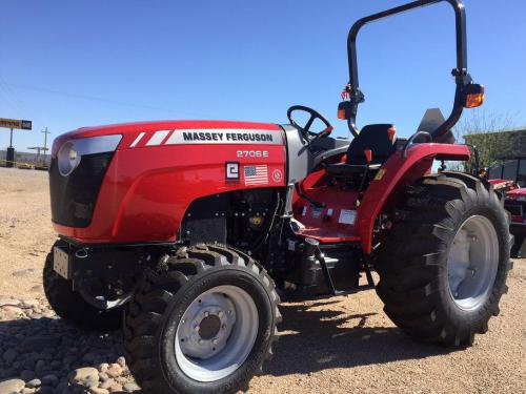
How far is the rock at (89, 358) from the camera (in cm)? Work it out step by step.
Edges: (82, 358), (98, 358)
Physical size ~ 11.0 cm
Apparent size = 98 - 82 = 16 px
Focal length ~ 500 px
Distance = focal length * physical size / apparent size = 500 * 11.0 / 16 = 343.8 cm
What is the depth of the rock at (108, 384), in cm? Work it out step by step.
Edges: (100, 387), (115, 381)
Physical size ~ 9.4 cm
Apparent size = sqrt((115 - 100)**2 + (387 - 381)**2) = 16 px
Distance = focal length * physical size / apparent size = 500 * 9.4 / 16 = 293.8 cm
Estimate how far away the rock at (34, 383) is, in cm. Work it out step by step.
Edges: (25, 384), (41, 382)
Physical size ~ 9.2 cm
Apparent size = sqrt((41 - 25)**2 + (384 - 382)**2) = 16 px
Distance = focal length * physical size / apparent size = 500 * 9.2 / 16 = 287.5 cm
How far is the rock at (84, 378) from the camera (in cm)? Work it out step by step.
Edges: (69, 377), (99, 377)
Physical size ~ 18.2 cm
Apparent size = 99 - 69 = 30 px
Distance = focal length * physical size / apparent size = 500 * 18.2 / 30 = 303.3 cm
